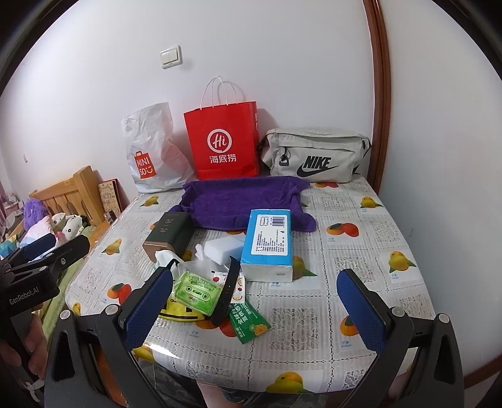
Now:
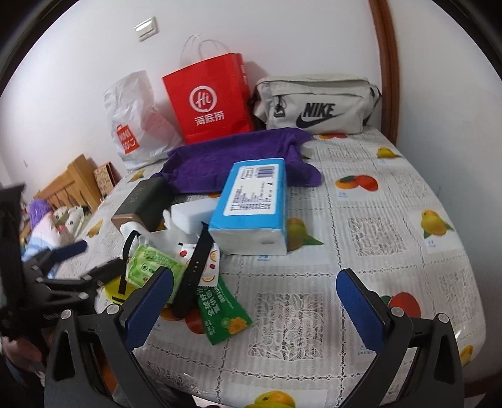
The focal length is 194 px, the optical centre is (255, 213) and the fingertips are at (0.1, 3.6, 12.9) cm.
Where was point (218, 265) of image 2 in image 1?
[244, 288]
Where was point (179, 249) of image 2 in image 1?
[212, 276]
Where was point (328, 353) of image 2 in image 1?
[321, 346]
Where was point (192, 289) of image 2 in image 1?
[225, 305]
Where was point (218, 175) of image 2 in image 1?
[237, 217]
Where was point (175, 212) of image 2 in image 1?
[209, 247]
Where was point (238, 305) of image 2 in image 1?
[260, 316]
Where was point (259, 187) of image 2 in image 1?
[275, 234]
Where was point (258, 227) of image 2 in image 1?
[276, 264]
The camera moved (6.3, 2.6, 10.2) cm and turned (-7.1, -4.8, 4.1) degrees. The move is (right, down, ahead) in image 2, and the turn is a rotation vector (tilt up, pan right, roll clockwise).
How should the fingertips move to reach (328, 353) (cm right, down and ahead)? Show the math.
In image 1: (321, 346)
Lens distortion: too large to triangulate
Estimated depth ≈ 14.7 cm
Right of the camera ≈ 7.4 cm
Down from the camera ≈ 14.2 cm
From the fingertips = (right, down, depth) - fingertips = (7.4, 14.2, 14.7) - (0.1, 3.6, 12.9) = (7.3, 10.6, 1.8) cm
If I closed now, would that point be between the fingertips? no
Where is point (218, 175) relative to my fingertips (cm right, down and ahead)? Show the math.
In image 1: (237, 217)
Lens distortion: small
With the camera's turn undone = (237, 217) rotated by (7.1, 4.8, -4.1) degrees = (253, 194)
Parallax in x = 253 - 218 = 35 px
Pixels from centre = 253 - 255 = -2 px
Depth = (focal length * move right - pixels from centre * move ahead) / parallax = (194 * 6.3 - (-2) * 10.2) / 35 = (1222.2 - (-20.4)) / 35 = 1242.6 / 35 = 35.5 cm
Right of the camera ≈ -6.8 cm
Down from the camera ≈ -7.1 cm
From the fingertips = (right, down, depth) - fingertips = (-6.8, -7.1, 35.5) - (0.1, 3.6, 12.9) = (-6.9, -10.7, 22.6) cm
If I closed now, would that point be between the fingertips? no
